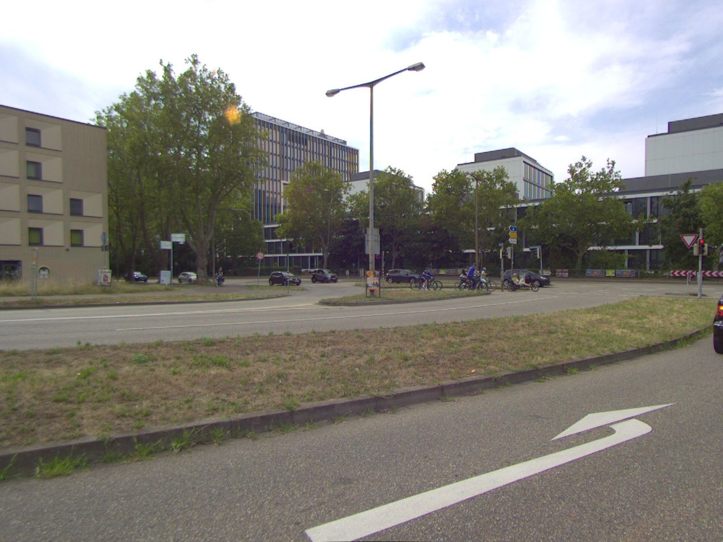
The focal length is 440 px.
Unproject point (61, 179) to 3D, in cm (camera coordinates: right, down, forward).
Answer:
(-2714, -794, 4146)

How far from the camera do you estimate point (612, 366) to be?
7391mm

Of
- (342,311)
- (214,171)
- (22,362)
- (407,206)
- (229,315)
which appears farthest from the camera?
(407,206)

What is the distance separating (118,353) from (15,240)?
42.2 meters

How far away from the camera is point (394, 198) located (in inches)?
2292

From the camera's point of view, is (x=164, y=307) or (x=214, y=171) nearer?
(x=164, y=307)

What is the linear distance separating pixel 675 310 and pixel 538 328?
7.91 meters

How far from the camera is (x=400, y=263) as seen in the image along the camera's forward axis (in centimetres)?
6411

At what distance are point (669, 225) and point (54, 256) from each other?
5889 cm

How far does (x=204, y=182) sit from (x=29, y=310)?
31918 millimetres

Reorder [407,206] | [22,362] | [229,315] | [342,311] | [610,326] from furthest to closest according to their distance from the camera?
[407,206]
[342,311]
[229,315]
[610,326]
[22,362]

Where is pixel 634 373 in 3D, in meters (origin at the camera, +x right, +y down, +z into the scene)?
(4.34, 1.57, 6.89)

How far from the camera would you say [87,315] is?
525 inches

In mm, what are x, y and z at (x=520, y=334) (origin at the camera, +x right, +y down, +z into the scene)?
(3305, 1251, 9081)

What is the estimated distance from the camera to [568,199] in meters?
46.1

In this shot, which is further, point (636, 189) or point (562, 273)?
point (636, 189)

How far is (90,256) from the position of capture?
43.4 metres

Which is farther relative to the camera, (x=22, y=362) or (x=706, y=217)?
(x=706, y=217)

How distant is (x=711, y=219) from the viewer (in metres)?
40.4

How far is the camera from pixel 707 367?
7.38 meters

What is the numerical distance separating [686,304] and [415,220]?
137 ft

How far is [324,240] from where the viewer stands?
7128 cm

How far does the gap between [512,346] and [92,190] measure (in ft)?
152
